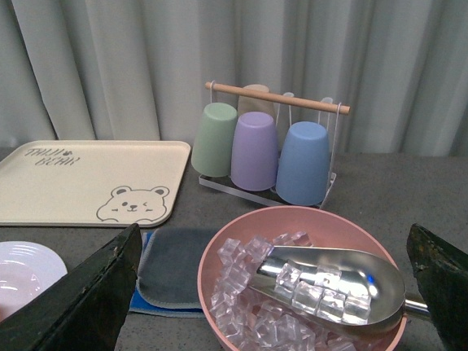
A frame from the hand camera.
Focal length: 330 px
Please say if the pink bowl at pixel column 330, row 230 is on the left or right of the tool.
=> Right, I think.
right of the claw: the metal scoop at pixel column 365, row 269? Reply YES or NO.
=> YES
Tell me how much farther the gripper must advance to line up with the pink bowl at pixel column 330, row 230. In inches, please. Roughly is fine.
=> 9 inches ahead.
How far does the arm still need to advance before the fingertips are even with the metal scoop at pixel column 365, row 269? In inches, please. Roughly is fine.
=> Approx. 6 inches.
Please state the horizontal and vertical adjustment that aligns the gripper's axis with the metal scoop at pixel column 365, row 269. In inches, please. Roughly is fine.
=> It's 4 inches right and 7 inches down in the gripper's frame.
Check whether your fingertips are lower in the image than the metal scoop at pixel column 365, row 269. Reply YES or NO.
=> NO.
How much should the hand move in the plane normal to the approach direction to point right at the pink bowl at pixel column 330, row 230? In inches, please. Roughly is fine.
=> To line the gripper up with the pink bowl at pixel column 330, row 230 in its own frame, it should move 4 inches right and 8 inches down.
